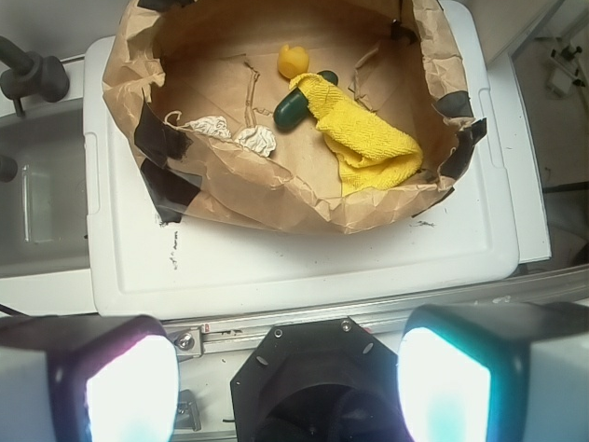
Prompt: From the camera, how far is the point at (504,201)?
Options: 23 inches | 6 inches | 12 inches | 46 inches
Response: 12 inches

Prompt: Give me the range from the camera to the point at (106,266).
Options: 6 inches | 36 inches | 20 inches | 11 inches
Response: 11 inches

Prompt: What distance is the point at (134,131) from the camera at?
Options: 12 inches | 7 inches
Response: 7 inches

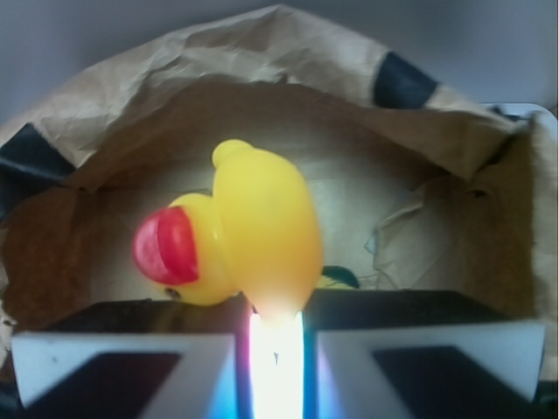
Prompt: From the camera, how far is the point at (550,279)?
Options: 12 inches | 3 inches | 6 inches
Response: 3 inches

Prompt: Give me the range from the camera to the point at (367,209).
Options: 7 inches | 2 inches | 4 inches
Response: 7 inches

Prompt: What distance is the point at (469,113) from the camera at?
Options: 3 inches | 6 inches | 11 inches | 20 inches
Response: 3 inches

